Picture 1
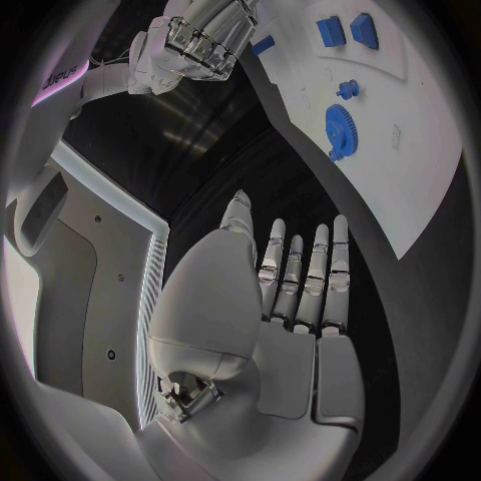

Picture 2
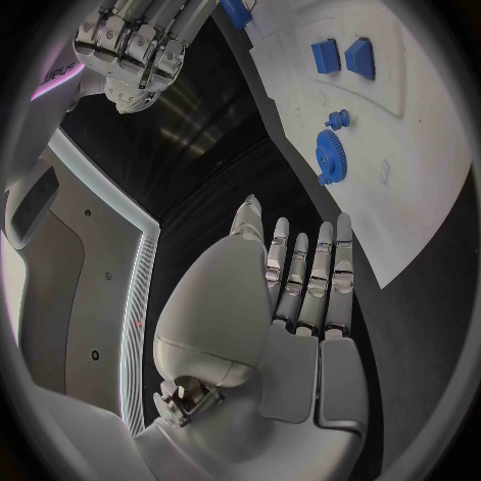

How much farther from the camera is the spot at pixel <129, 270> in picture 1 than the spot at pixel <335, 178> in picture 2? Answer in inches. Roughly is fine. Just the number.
33

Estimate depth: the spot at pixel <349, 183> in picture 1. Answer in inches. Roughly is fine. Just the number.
8

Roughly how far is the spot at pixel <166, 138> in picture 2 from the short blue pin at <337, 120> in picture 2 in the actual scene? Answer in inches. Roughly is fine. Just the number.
46

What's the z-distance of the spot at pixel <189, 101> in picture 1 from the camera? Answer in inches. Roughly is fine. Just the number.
28

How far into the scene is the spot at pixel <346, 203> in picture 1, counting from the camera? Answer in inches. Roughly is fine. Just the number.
10

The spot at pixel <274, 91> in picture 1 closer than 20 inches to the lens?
yep

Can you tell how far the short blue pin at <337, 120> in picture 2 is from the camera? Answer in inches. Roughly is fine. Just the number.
3

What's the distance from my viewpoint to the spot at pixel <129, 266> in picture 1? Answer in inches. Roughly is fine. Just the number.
40

